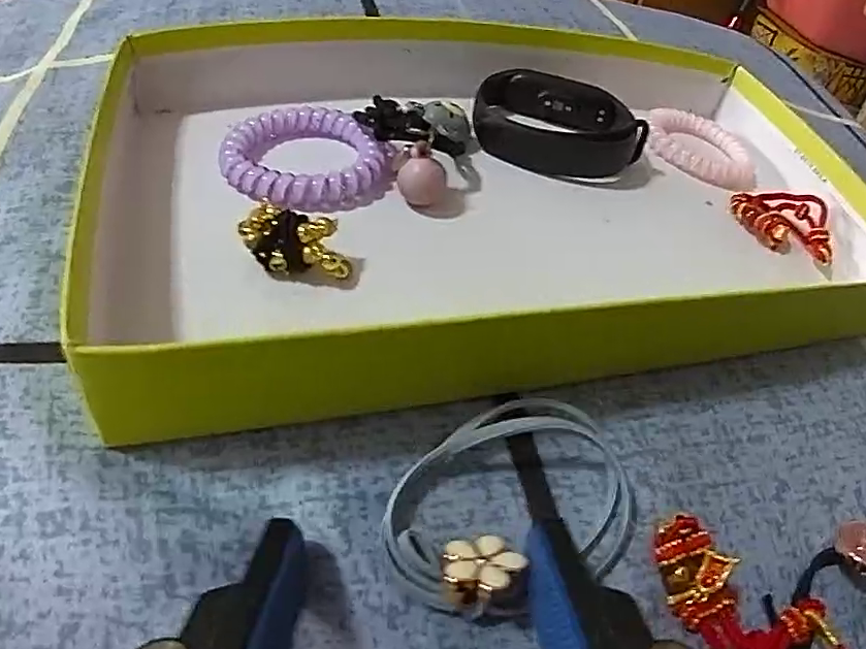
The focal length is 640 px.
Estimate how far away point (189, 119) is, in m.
0.207
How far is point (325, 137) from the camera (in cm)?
20.7
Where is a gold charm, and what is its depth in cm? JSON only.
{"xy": [287, 240], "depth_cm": 15.8}
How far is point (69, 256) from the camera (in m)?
0.117
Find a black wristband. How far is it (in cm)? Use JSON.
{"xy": [603, 138], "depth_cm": 20.4}
